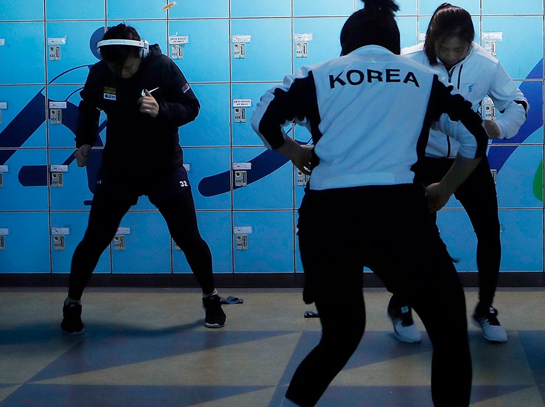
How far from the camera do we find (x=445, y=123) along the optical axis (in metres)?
3.31

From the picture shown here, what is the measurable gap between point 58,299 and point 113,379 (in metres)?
1.93

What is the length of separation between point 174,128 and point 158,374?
4.42 ft

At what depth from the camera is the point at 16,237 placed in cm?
627

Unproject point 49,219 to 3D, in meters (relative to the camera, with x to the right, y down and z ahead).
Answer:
(-1.39, 0.10, 6.21)

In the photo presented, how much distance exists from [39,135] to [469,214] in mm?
3040

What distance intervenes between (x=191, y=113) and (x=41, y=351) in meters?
1.35

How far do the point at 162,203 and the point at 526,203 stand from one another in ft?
7.46

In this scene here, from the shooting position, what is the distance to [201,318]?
5.19m

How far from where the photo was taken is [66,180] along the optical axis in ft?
20.2

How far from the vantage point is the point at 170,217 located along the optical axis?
4.93 m

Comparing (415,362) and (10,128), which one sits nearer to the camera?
(415,362)

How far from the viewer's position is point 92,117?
502 centimetres

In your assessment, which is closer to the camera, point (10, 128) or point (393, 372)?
point (393, 372)

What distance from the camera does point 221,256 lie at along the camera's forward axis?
605 centimetres

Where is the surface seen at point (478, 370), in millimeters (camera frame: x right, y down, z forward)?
(864, 705, 3936)

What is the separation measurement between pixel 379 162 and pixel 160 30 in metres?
3.74

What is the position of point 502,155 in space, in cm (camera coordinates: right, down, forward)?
(142, -29, 573)

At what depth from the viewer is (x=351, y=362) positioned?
4109 mm

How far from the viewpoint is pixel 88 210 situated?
6164 mm
